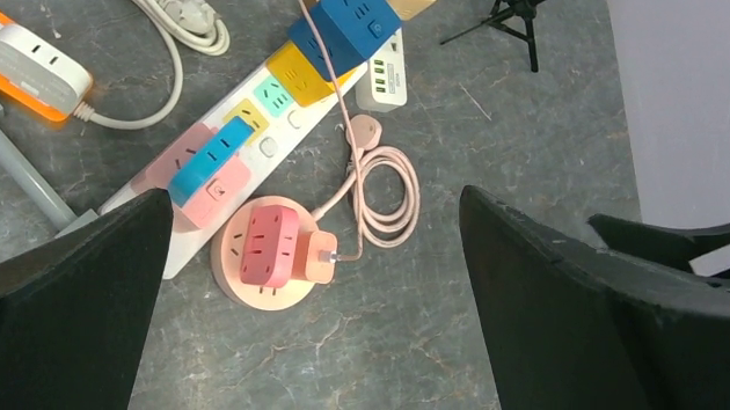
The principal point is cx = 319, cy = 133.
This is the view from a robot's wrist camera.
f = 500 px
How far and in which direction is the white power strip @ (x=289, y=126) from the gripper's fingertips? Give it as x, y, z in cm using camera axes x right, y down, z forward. (-2.7, -2.5, 33.1)
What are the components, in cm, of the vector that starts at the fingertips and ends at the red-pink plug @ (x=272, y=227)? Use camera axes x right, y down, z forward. (-3.5, 5.6, 25.0)
